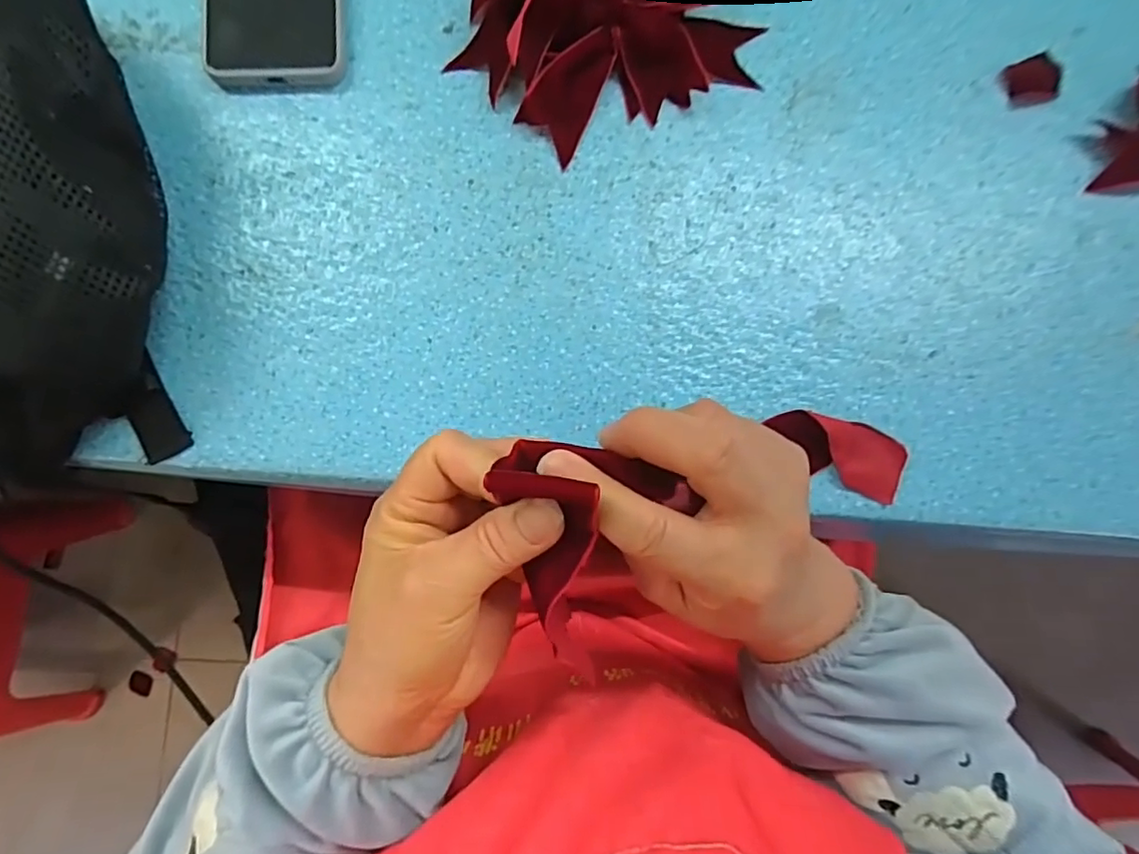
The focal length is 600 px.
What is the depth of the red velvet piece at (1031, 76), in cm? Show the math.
Opposite edges: (1005, 92), (1062, 69)
Actual size ≈ 3.7 cm
Apparent size = √((1062 - 1005)² + (92 - 69)²) = 61 px
Depth = focal length · actual size / apparent size = 600 · 3.7 / 61 = 36.4 cm
